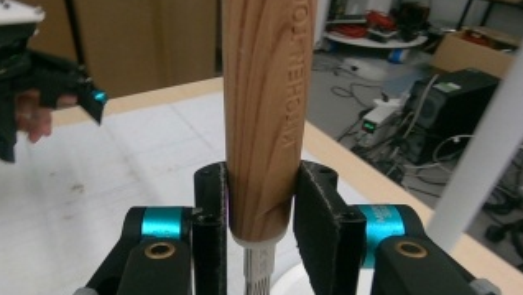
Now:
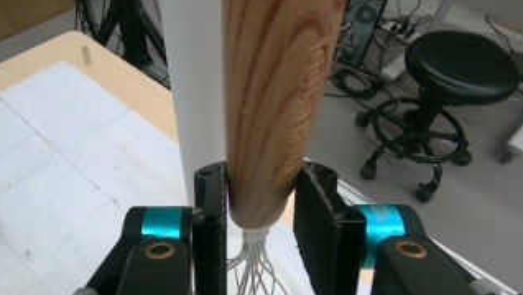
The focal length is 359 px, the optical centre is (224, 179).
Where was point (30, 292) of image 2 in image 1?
hidden
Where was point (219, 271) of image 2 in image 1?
on the gripper
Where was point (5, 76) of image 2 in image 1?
[177, 95]
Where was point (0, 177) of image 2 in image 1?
[163, 162]
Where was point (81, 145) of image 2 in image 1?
hidden
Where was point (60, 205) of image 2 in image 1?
hidden
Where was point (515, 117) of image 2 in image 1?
out of view
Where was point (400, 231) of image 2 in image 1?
on the gripper
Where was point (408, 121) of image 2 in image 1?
out of view
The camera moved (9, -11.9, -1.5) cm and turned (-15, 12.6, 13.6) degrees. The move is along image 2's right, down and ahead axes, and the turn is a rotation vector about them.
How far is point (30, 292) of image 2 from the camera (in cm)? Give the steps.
Match in image 1: hidden, so can't triangulate
Depth ≈ 40.0 cm
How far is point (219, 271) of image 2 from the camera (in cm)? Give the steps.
Match in image 1: it moves with the camera, so can't triangulate
Depth ≈ 8.0 cm
